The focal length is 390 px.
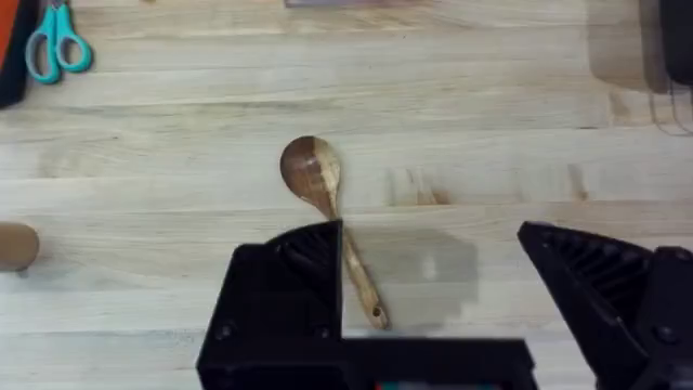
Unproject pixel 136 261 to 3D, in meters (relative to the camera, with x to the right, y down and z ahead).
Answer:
(-0.247, 0.075, 0.471)

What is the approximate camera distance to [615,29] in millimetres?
505

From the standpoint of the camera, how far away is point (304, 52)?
0.508 m

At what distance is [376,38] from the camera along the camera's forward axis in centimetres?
50.9

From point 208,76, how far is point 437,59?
0.966 feet

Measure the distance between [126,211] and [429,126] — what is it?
0.387 meters

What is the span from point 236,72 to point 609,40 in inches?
18.79

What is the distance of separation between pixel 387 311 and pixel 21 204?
46.5 centimetres

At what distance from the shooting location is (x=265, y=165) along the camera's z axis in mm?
486

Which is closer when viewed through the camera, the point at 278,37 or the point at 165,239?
the point at 165,239

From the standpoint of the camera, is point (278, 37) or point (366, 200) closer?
point (366, 200)

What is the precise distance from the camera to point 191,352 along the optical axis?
45.4 centimetres

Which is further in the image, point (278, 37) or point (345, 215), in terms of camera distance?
point (278, 37)

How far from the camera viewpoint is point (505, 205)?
0.473 m

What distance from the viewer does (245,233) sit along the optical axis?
1.555 ft

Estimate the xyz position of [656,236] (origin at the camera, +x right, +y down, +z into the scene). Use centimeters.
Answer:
(37.0, 4.5, 46.5)

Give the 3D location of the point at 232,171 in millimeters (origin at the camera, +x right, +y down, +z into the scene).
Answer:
(-137, -34, 486)

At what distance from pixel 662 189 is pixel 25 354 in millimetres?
776

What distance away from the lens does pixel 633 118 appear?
487mm

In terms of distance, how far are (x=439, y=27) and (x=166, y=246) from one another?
438 mm

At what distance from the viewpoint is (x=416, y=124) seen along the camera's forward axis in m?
0.491
